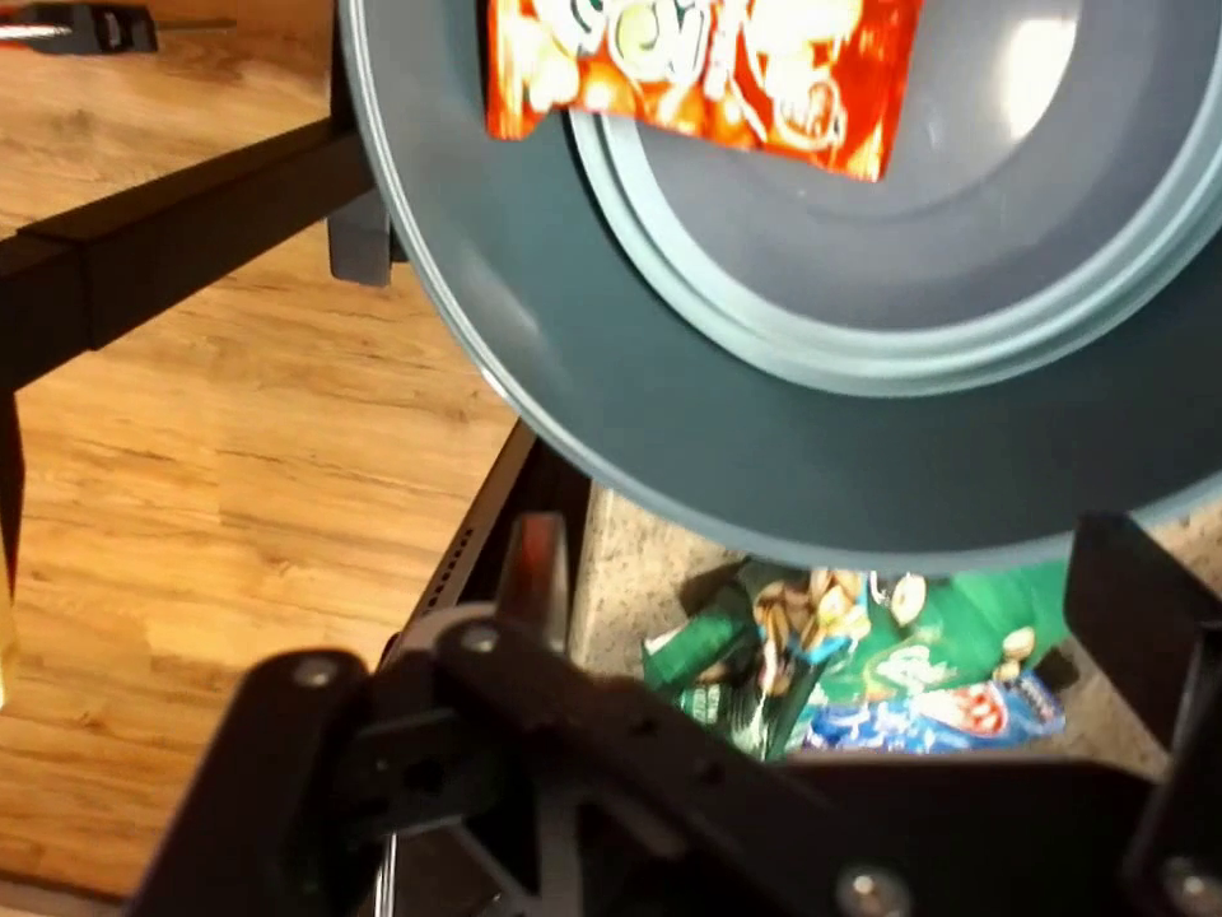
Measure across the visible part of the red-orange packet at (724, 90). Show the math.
True span ≈ 13.1 cm
Endpoints: (488, 90), (903, 90)
Span in pixels = 903 − 488 = 415 px
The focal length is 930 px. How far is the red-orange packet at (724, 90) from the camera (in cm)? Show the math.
Depth = focal length × true span ÷ span in pixels = 930 × 13.1 ÷ 415 = 29.4 cm
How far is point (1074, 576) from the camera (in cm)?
16.1
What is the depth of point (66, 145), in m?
1.284
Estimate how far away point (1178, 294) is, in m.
0.285
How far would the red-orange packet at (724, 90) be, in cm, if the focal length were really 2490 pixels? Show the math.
Depth = focal length × true span ÷ span in pixels = 2490 × 13.1 ÷ 415 = 78.6 cm
